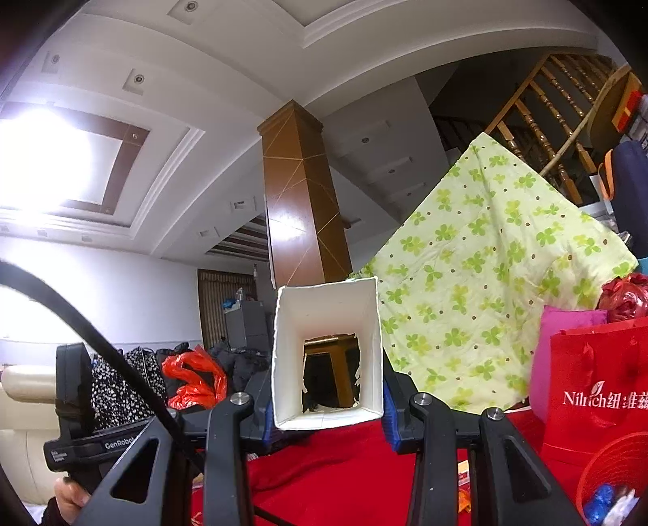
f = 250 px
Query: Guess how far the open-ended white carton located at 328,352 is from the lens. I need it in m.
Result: 1.3 m
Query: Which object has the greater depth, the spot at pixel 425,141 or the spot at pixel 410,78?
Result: The spot at pixel 425,141
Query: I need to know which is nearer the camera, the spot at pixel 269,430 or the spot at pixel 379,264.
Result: The spot at pixel 269,430
